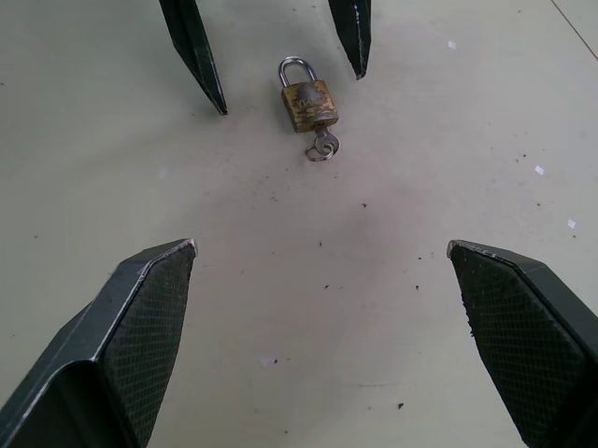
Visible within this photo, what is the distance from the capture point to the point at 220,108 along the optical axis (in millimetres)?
178

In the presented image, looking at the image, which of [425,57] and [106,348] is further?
[425,57]

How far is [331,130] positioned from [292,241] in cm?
6.6

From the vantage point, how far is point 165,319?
0.079 m

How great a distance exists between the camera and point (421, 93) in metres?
0.216

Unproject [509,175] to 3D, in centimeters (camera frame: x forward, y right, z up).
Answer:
(21.2, 12.5, 2.8)

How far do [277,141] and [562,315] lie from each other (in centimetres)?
15.0

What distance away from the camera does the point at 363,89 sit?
209 mm

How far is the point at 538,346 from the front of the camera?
2.59 inches

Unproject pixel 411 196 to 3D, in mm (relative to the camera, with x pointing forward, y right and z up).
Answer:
(194, 62, 14)

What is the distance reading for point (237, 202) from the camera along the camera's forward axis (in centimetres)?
17.6

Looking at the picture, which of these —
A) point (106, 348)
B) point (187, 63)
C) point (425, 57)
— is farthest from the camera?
point (425, 57)

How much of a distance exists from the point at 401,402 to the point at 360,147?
0.124 m

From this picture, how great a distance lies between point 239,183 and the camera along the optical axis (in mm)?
180

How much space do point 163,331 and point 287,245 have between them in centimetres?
9.9

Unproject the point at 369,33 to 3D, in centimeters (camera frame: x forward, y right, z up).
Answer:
(17.9, 3.7, 9.3)

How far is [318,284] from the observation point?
16.7 centimetres

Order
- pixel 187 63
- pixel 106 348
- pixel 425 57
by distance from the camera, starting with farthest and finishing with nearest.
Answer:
1. pixel 425 57
2. pixel 187 63
3. pixel 106 348

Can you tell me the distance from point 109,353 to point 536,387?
74 millimetres

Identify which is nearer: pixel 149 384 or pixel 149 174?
pixel 149 384

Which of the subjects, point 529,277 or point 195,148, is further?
point 195,148

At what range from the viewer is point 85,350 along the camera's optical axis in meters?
0.056
